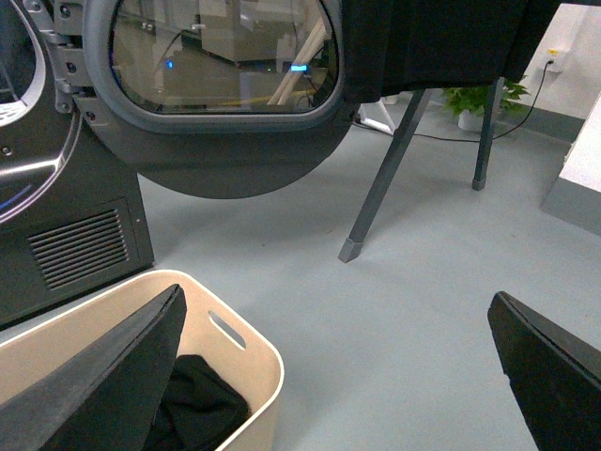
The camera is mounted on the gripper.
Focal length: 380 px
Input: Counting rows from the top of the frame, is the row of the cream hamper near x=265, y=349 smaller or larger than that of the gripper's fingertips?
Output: larger
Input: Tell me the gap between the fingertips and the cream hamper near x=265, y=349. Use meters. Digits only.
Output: 0.387
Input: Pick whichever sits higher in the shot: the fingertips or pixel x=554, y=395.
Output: the fingertips
